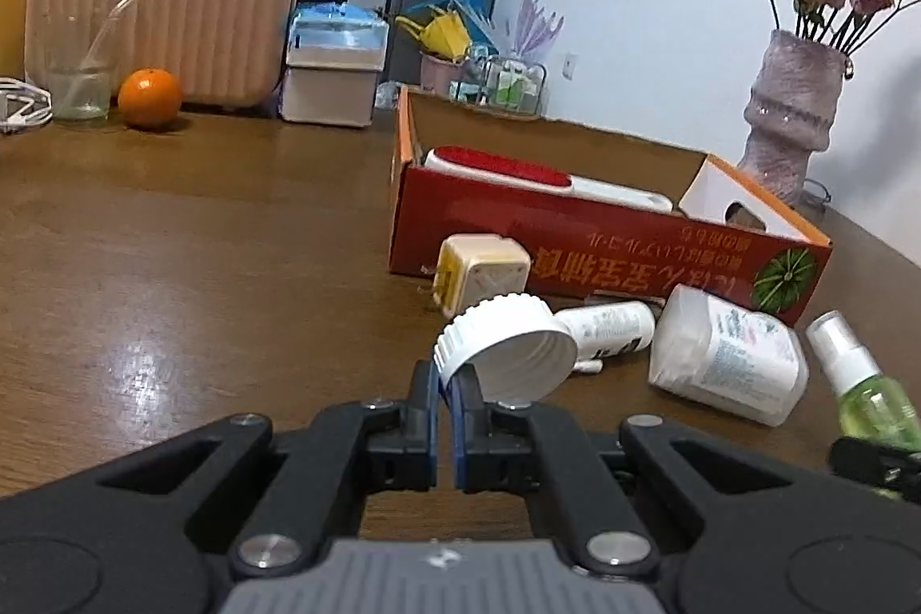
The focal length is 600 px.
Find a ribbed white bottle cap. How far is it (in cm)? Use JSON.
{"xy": [504, 348], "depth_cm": 14.5}
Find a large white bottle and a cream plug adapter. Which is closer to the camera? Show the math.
Large white bottle: pixel (726, 354), depth ≈ 27.5 cm
Cream plug adapter: pixel (480, 274), depth ≈ 31.6 cm
Compare the depths: 27.5 < 31.6
Closer: large white bottle
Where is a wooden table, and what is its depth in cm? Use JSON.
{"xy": [129, 273], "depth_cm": 30.0}
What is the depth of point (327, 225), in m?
0.409
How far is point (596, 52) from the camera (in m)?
1.857
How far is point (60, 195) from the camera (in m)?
0.362
